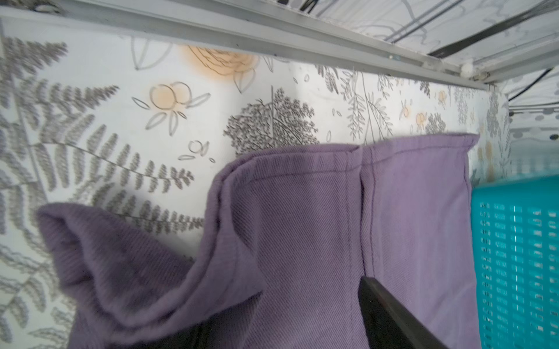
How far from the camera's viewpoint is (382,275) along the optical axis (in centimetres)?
16.9

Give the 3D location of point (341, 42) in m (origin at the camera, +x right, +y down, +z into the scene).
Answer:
(0.069, -0.140, 0.222)

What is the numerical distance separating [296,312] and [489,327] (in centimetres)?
31.5

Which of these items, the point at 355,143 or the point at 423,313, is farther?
the point at 423,313

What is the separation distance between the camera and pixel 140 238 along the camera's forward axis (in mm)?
85

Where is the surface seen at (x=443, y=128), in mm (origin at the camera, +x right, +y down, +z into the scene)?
(197, -51, 237)

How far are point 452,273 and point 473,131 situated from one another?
0.192m

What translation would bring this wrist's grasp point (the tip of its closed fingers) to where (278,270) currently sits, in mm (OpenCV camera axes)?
(-1, 5, 24)

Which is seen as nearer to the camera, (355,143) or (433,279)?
(355,143)

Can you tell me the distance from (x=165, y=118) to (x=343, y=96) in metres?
0.126

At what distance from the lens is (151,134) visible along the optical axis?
92 millimetres

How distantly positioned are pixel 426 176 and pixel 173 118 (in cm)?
24.1

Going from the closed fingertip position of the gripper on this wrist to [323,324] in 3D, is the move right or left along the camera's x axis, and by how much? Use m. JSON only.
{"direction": "right", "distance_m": 0.030}

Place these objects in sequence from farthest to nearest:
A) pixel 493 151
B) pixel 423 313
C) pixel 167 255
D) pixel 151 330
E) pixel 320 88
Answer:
pixel 493 151 > pixel 423 313 > pixel 320 88 > pixel 167 255 > pixel 151 330

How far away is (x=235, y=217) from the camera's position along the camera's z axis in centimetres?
10.6

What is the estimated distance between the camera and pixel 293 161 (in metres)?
0.127

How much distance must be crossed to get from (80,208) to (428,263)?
0.279 m

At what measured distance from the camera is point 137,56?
3.54 inches

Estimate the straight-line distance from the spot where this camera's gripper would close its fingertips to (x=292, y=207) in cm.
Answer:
4.4

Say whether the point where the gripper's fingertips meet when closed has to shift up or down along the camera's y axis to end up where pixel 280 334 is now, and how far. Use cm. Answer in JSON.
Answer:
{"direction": "down", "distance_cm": 3.9}

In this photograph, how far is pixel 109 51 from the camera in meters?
0.085

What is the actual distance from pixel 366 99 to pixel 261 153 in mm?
112

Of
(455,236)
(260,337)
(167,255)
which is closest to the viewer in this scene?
(167,255)

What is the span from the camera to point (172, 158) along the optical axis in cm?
9.6

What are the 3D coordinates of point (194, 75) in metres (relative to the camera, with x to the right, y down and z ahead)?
(-0.045, -0.048, 0.102)

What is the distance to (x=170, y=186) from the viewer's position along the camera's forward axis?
9.5cm

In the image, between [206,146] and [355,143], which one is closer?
[206,146]
